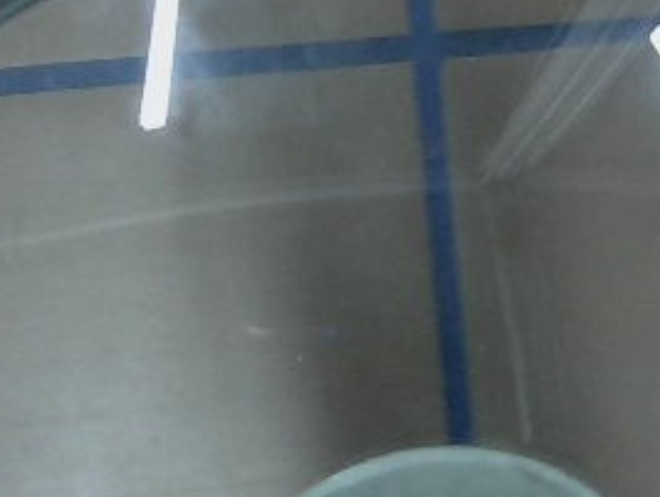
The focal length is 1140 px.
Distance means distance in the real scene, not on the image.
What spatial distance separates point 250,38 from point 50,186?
3.64 inches

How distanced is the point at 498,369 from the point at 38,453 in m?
0.177

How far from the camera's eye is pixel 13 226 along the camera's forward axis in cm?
42.9

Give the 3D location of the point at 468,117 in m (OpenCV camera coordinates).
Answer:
(0.052, -0.050, 0.429)

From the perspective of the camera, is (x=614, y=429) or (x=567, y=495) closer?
(x=567, y=495)

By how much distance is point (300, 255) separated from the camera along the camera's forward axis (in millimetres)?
435

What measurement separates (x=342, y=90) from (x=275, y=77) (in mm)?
25

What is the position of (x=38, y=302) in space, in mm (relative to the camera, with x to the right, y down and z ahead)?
(-109, 20, 434)

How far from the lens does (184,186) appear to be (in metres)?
0.430

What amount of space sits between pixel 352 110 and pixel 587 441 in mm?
157

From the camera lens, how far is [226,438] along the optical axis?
441 millimetres

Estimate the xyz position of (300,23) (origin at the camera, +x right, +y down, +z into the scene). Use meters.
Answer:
(-0.011, -0.084, 0.422)

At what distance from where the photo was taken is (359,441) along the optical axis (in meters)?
0.441

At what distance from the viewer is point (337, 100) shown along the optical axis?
0.427 meters

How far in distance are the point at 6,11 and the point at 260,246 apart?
245 mm

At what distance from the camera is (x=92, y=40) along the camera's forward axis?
420 mm

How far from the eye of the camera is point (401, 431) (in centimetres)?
44.1

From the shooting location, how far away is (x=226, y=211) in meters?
0.433

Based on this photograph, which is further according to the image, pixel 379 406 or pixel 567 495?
pixel 379 406

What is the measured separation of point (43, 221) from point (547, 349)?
19.7 centimetres
